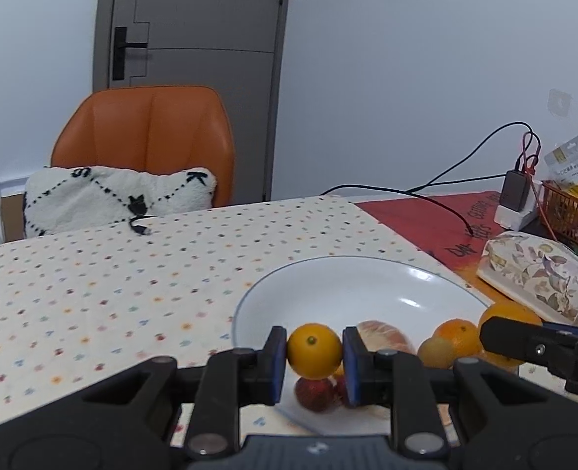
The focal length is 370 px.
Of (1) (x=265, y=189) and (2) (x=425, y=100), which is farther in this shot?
(1) (x=265, y=189)

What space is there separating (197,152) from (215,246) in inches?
18.84

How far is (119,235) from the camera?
16.85 inches

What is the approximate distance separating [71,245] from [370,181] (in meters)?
1.02

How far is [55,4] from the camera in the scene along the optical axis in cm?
106.8

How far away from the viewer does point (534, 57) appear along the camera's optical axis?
639 mm

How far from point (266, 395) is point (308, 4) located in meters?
1.67

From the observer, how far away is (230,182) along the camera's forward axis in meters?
0.81

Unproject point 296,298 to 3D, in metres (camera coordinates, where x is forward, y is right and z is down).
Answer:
(0.296, 0.006, 0.051)

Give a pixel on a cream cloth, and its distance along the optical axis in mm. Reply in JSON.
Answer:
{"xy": [98, 284], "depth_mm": 328}

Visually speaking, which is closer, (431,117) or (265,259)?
(265,259)

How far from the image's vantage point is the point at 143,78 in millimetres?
1399

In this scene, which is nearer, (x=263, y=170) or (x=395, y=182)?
(x=395, y=182)

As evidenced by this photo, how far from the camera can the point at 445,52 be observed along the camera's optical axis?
2.841ft

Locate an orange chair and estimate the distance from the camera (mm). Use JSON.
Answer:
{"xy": [147, 130], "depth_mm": 852}

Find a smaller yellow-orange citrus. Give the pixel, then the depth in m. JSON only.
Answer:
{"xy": [315, 350], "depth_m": 0.135}

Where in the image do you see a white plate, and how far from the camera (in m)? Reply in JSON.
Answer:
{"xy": [321, 284], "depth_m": 0.312}

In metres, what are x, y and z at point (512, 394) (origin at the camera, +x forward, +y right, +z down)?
(0.072, 0.054, 0.039)

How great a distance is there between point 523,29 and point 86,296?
38.36 inches

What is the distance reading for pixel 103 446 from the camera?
0.05 meters

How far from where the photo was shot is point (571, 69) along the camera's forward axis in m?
0.56
